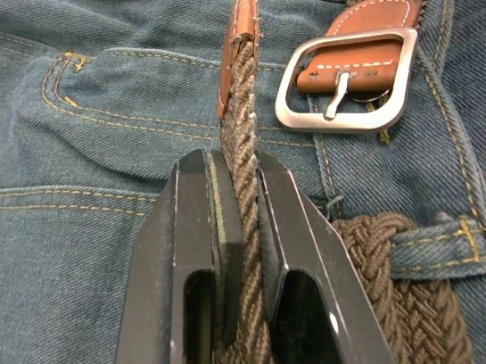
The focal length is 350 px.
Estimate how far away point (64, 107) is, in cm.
12.4
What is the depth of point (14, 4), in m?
0.139
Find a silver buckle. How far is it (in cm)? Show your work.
Position in the image: (375, 120)
Edges: (282, 79), (409, 79)
Apparent size = 409 - 282 = 127 px
Actual size ≈ 3.6 cm
Depth = focal length * actual size / apparent size = 350 * 3.6 / 127 = 9.9 cm
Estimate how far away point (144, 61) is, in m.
0.130
